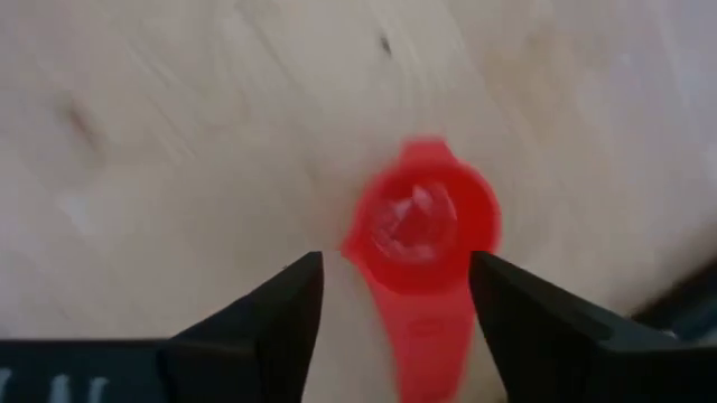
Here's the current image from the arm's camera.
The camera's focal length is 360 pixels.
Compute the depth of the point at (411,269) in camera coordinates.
approximately 160 mm
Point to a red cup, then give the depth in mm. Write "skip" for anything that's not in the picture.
(420,228), 159 mm
